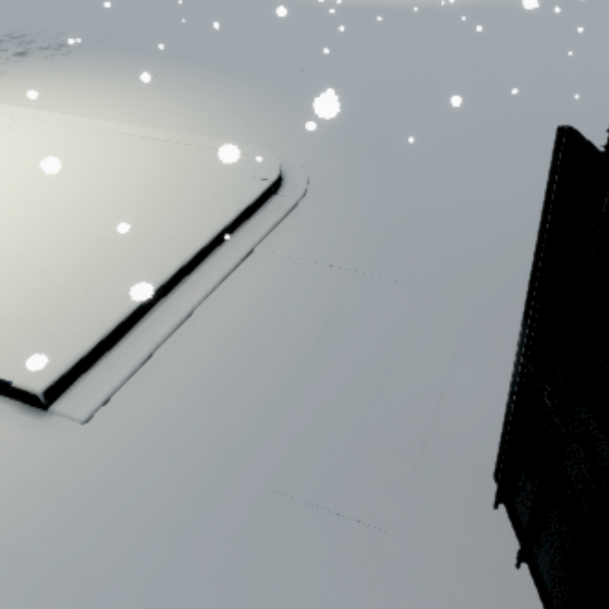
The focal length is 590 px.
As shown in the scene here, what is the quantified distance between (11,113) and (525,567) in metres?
11.2

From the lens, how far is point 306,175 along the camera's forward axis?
9086 mm

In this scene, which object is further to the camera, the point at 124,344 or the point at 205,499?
the point at 124,344

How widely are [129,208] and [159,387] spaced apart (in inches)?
126

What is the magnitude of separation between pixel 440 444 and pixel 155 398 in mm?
2673

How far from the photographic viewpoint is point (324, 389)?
5748 mm

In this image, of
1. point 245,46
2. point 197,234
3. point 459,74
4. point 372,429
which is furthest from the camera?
point 245,46

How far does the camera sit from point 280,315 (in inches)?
261

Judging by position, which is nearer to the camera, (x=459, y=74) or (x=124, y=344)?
(x=124, y=344)

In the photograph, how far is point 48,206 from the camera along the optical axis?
8.36 m

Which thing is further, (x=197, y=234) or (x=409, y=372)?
(x=197, y=234)

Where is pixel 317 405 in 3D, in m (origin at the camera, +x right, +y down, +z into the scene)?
(0.15, 0.91, 5.60)

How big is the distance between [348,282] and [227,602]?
367 centimetres

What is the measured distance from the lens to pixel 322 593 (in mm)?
4297

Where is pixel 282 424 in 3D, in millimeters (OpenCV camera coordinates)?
(-164, 1042, 5458)

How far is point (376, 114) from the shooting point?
1111 cm

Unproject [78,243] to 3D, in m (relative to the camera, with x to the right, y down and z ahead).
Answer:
(-2.74, -0.79, 7.57)

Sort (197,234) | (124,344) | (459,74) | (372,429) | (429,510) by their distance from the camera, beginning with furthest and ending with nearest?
(459,74) → (197,234) → (124,344) → (372,429) → (429,510)

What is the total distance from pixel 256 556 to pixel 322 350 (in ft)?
7.08

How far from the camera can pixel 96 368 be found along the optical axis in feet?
20.0

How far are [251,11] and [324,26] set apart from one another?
3.20 meters

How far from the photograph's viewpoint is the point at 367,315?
6521 mm

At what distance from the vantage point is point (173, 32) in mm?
16757
